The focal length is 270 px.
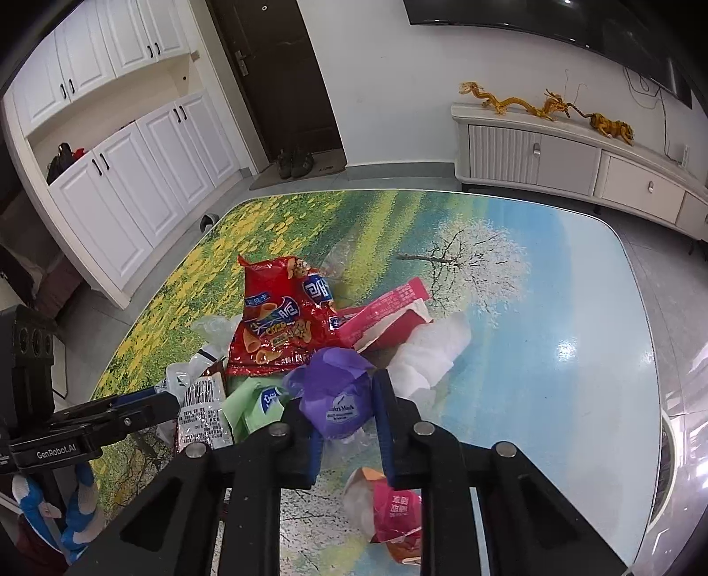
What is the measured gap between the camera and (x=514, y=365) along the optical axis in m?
0.15

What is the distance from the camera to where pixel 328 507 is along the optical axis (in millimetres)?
128

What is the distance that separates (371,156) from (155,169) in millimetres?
1389

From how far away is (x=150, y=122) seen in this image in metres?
1.10

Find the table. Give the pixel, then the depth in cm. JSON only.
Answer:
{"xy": [553, 310], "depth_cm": 16.7}

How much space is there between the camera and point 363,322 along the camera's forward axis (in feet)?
0.56

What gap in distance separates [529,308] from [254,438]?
0.20m

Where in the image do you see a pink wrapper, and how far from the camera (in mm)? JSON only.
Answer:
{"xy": [385, 306], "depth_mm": 173}

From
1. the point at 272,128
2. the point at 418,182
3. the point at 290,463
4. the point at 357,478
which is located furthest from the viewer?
the point at 272,128

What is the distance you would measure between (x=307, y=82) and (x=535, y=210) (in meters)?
2.02

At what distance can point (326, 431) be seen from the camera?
87 mm

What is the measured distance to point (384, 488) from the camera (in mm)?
110

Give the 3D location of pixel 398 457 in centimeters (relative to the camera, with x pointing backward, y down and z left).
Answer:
(-6.9, 4.2, -1.4)

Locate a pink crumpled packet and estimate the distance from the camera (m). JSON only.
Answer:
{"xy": [394, 514], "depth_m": 0.098}

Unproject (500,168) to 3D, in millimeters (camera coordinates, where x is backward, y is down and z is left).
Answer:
(-833, -542, -582)

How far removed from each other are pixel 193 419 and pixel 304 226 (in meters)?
0.25

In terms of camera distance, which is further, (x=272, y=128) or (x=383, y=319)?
(x=272, y=128)

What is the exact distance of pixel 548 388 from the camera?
0.446 feet

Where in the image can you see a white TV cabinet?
(575,164)

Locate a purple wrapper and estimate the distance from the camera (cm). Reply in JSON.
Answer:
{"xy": [336, 399], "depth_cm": 9.1}

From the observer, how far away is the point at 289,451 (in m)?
0.07

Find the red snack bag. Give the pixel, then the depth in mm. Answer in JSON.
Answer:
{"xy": [279, 324], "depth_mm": 158}

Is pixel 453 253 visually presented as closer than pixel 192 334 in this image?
Yes
